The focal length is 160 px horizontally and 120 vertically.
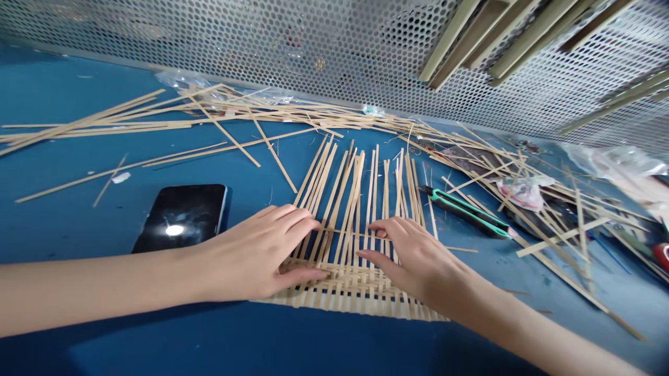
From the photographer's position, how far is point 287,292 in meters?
0.170

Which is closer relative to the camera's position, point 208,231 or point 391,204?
point 208,231

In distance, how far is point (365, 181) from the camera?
0.282 m

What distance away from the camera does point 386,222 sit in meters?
0.192

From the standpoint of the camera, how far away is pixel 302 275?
6.20 inches

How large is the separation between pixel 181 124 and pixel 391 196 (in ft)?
1.343

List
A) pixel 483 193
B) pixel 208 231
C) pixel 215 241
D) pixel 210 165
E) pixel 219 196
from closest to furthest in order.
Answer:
pixel 215 241 → pixel 208 231 → pixel 219 196 → pixel 210 165 → pixel 483 193

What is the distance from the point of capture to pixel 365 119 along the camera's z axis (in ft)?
1.315

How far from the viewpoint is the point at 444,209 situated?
0.278 meters

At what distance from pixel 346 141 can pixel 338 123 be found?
0.235 feet

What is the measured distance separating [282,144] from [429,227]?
30.9 cm

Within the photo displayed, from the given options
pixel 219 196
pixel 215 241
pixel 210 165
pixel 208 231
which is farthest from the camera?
pixel 210 165

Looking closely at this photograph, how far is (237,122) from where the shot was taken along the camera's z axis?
12.68 inches

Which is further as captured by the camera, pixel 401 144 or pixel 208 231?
pixel 401 144

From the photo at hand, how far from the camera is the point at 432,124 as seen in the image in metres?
0.459

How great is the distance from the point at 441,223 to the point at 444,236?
2.6cm

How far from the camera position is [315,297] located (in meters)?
0.171

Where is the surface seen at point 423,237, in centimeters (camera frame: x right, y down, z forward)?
(8.8, 6.7, 16.7)

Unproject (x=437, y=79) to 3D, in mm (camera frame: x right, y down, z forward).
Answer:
(211, -305, 348)

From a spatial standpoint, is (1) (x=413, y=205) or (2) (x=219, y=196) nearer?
(2) (x=219, y=196)

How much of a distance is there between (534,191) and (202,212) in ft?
1.846

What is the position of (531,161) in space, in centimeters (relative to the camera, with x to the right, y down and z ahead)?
(51.1, -9.0, 43.2)

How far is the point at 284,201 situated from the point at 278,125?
225mm
